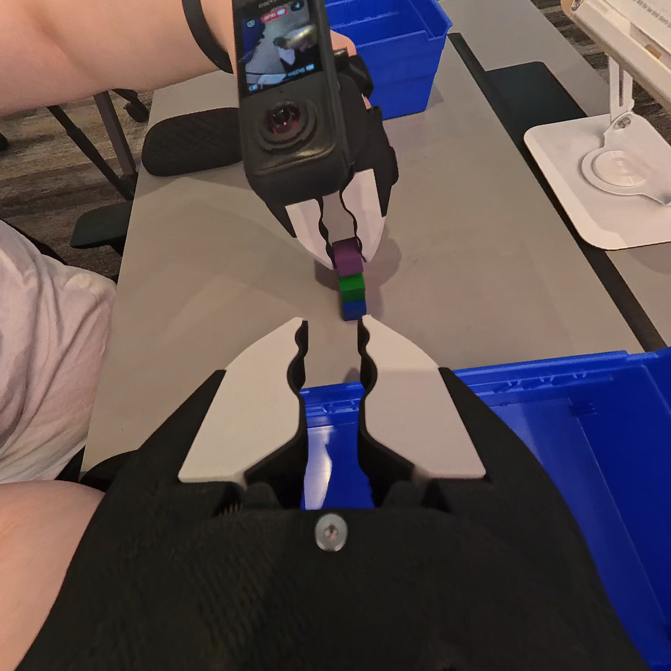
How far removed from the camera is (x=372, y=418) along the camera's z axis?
0.253 feet

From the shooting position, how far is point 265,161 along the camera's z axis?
11.5 cm

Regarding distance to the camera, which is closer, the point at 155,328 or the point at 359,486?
the point at 359,486

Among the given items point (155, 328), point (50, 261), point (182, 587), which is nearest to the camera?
point (182, 587)

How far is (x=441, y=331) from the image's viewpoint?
1.012 ft

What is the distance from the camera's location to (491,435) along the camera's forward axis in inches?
2.84

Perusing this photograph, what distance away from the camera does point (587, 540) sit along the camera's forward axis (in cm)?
22.4

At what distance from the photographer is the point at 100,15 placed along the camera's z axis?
24.1 cm

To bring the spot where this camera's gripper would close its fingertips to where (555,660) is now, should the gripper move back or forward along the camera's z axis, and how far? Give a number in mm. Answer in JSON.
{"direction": "back", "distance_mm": 108}

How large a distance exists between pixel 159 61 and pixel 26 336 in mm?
338

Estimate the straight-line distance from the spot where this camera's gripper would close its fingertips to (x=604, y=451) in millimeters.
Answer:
267

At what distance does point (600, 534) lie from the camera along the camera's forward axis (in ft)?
0.739

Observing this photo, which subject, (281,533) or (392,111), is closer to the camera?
(281,533)

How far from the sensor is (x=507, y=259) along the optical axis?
33.5 cm

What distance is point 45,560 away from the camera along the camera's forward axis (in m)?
0.205

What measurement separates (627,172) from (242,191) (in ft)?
1.680

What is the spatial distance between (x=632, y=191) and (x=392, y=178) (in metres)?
0.356

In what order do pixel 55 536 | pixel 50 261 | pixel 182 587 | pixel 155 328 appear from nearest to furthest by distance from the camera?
pixel 182 587 → pixel 55 536 → pixel 155 328 → pixel 50 261

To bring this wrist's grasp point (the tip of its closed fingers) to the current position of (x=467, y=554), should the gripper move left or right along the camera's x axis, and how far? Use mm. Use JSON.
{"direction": "right", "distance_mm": 23}

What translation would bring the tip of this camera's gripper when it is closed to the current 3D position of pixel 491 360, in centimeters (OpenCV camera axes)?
(16.2, 3.3, 14.6)

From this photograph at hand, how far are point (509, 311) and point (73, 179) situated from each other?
232.8cm

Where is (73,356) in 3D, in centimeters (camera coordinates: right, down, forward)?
(-34.9, 2.8, 37.5)

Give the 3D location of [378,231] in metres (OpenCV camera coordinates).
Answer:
(0.036, -0.088, 0.239)

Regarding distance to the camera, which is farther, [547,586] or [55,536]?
[55,536]

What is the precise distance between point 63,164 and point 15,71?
6.858 feet

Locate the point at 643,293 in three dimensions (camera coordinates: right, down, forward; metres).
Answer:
(0.331, -0.045, 0.303)

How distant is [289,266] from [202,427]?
0.309 m
